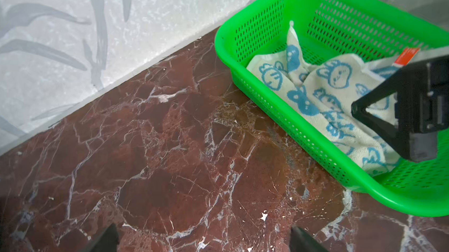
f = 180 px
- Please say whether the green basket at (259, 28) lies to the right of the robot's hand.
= yes
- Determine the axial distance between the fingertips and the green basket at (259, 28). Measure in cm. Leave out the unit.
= 35.6
